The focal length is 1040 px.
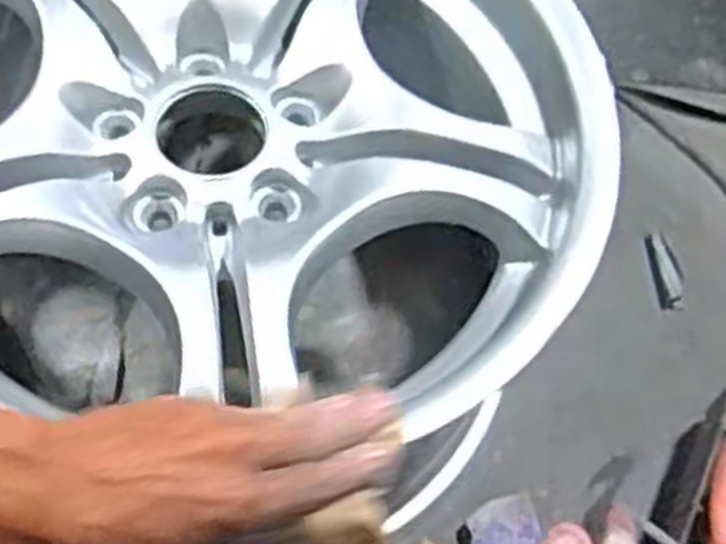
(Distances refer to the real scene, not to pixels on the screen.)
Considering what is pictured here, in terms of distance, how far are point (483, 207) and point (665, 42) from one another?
422 mm

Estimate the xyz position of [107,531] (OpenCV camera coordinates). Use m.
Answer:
(-0.100, 0.101, 0.396)

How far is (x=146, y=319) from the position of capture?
0.760 m

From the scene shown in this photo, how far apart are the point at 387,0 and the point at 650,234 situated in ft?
0.949

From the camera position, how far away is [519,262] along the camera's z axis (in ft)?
1.981

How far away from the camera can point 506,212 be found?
0.590 m

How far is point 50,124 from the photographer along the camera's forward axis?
0.579 m

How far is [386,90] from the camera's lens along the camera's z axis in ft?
2.012

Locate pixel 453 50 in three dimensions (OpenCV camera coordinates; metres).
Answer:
(0.059, -0.150, 0.718)

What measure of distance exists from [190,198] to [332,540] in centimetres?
21.4

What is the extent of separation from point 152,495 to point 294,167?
0.256m

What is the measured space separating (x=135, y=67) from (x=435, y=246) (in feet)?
0.815

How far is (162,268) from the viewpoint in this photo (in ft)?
1.816

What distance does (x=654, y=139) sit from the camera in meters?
0.882

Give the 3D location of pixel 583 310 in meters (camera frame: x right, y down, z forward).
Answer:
(0.165, 0.029, 0.820)

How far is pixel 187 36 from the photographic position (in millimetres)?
643

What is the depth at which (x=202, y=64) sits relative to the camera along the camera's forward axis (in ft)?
2.103

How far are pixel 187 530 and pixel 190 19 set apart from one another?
352 millimetres
